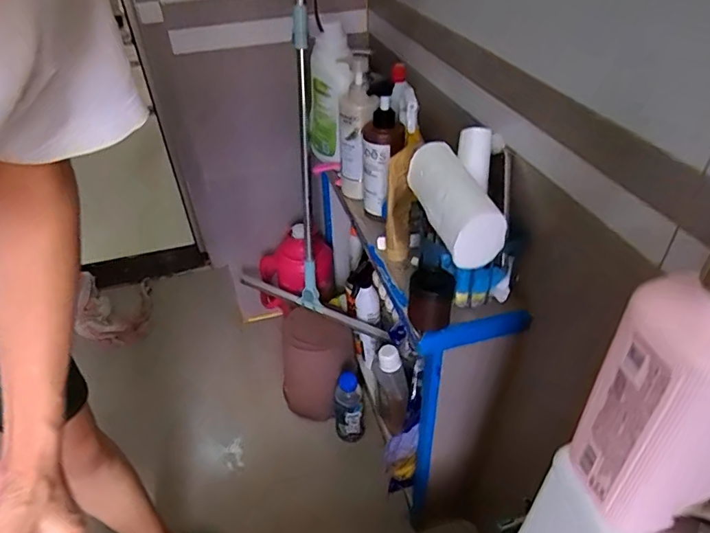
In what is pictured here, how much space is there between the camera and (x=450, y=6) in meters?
0.65

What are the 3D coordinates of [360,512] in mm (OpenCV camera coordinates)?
(14, 610, 1214)

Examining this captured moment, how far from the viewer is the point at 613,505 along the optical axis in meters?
0.33

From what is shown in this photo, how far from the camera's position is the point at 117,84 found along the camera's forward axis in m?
0.31

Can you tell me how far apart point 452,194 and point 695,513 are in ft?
1.23

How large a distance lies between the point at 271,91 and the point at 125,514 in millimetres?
963

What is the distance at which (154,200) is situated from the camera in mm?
1814

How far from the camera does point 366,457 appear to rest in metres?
1.24

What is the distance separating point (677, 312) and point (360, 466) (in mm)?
1107

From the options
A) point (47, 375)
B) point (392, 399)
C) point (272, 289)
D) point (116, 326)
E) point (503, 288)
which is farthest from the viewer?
point (116, 326)

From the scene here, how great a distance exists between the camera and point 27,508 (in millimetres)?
379

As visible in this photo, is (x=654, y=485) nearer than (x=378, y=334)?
Yes

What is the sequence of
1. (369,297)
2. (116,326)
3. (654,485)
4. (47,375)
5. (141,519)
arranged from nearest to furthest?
1. (654,485)
2. (47,375)
3. (141,519)
4. (369,297)
5. (116,326)

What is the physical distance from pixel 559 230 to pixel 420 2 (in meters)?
0.44

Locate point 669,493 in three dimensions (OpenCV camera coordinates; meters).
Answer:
(0.196, 0.142, 0.306)

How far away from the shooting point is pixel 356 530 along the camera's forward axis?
1.20m

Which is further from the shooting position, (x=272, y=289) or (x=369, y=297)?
(x=272, y=289)

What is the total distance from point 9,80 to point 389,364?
0.86m

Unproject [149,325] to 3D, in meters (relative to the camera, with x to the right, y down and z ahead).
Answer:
(-0.633, 0.183, 1.507)

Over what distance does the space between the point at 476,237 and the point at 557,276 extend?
0.493ft

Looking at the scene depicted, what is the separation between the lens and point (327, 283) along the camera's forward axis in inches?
51.66

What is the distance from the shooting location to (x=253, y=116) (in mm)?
1283

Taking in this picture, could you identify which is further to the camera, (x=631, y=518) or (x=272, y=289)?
(x=272, y=289)
